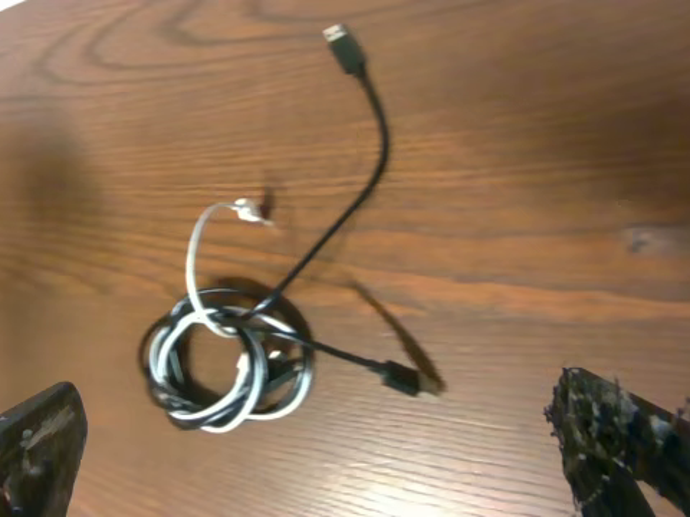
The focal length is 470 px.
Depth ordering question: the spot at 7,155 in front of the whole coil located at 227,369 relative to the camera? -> no
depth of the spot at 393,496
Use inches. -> 10.6 inches
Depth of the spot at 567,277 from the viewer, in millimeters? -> 253 millimeters
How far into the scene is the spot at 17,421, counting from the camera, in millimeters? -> 73 millimeters
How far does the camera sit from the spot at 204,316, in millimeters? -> 311 millimeters
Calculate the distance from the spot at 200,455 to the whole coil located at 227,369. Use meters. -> 0.064 meters
